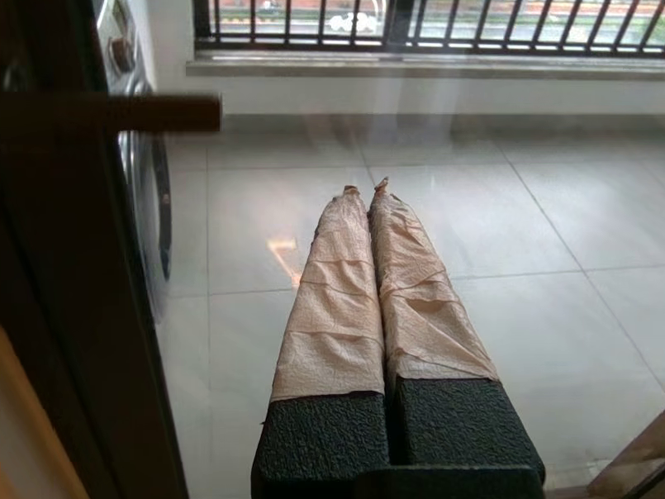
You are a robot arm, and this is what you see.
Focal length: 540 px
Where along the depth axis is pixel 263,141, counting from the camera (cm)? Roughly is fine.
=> 216
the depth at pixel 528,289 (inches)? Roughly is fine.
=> 69
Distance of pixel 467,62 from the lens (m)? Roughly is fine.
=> 2.24
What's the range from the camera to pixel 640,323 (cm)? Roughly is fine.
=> 169
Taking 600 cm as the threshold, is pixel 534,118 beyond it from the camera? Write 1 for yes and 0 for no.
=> 0
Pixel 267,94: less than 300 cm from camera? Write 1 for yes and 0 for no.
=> 1
